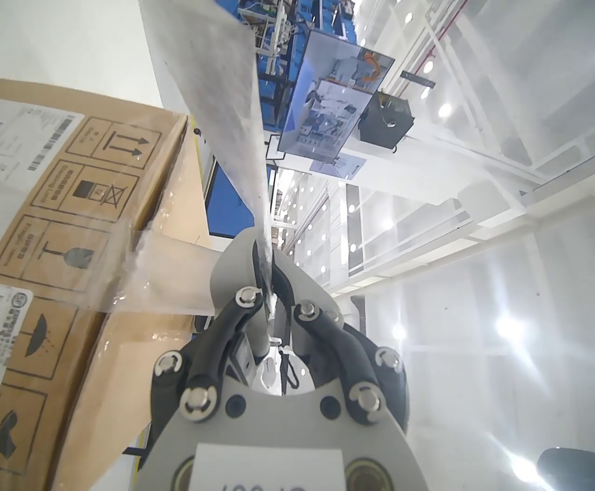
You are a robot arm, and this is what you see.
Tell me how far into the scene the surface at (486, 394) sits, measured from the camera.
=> About 366.4 centimetres from the camera.
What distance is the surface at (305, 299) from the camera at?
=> Around 9.9 centimetres.
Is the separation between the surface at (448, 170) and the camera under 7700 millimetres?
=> Yep
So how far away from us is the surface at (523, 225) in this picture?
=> It's about 384.8 centimetres away.
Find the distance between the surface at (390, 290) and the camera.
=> Looks like 491.1 centimetres.
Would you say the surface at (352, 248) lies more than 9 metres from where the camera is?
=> Nope
